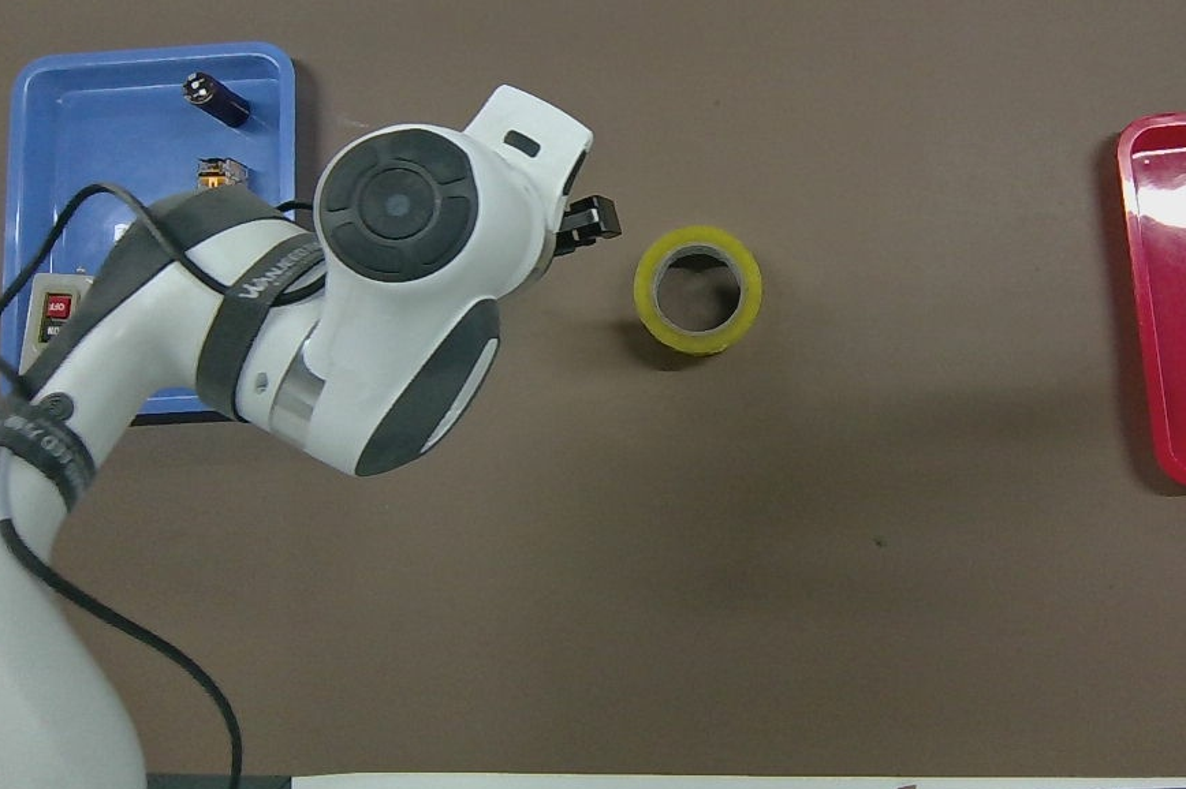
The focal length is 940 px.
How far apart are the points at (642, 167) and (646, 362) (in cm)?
18.3
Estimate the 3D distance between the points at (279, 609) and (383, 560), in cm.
9.4
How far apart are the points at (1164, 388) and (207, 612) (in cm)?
85.9
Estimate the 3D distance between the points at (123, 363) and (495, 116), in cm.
23.3
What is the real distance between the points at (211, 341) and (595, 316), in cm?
44.0
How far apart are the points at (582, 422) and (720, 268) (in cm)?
18.8
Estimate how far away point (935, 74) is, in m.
0.878
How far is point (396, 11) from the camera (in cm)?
88.8
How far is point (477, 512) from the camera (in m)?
0.840
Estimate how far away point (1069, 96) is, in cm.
87.8
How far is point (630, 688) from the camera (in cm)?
81.8
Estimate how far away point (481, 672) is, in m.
0.820
